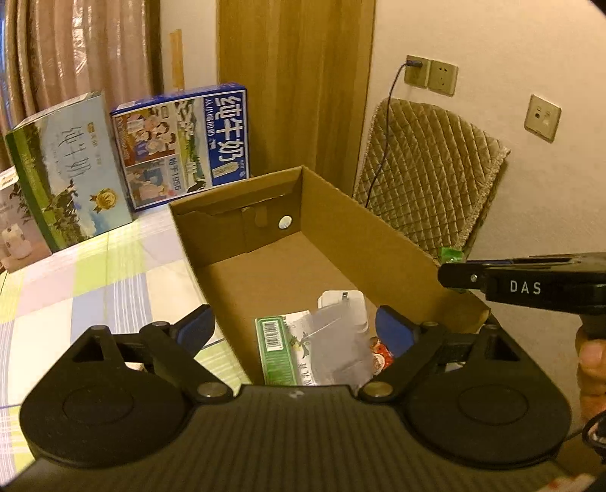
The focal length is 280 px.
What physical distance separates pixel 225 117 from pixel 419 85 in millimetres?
554

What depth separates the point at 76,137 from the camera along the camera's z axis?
1.167ft

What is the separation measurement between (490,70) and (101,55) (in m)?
1.489

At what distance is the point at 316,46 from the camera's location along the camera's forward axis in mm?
642

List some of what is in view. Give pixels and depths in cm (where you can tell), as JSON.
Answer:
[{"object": "clear dental floss case", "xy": [337, 341]}, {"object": "red sweet", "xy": [381, 354]}, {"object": "white charger", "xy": [343, 301]}, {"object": "green packet", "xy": [275, 348], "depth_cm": 27.1}, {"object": "checked tablecloth", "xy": [95, 288], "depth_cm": 38.1}, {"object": "cardboard box", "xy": [235, 212], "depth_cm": 40.6}]

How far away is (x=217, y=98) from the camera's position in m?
0.500

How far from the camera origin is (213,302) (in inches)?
14.98

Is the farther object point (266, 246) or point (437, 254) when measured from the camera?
point (437, 254)

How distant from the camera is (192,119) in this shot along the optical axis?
50.0 centimetres

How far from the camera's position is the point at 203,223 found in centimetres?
38.6

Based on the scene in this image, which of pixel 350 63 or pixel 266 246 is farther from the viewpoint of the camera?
pixel 350 63

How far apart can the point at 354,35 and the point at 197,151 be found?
0.592 metres

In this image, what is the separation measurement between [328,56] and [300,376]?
78.6cm

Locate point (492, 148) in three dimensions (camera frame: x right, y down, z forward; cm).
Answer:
(45.7, -21.5, 51.8)

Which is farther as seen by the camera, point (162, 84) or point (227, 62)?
point (162, 84)

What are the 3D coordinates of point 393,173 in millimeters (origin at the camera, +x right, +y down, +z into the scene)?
(291, -199, 794)

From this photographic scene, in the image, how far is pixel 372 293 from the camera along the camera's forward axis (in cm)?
38.6

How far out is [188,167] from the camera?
558 millimetres
